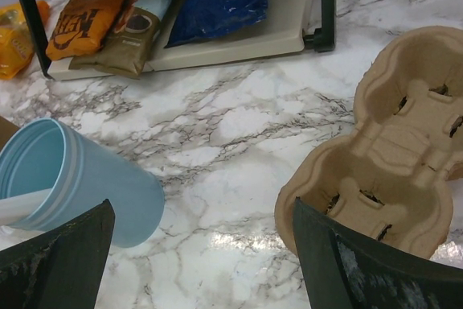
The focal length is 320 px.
the brown pulp cup carrier approach-axis distance ahead of gripper: 6.8 cm.
the blue cup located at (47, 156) approach-axis distance ahead of gripper: 15.4 cm.
side offset from the fingertips to the brown pulp cup carrier: 13.3 cm right.
the blue cup left/right of gripper: Left.
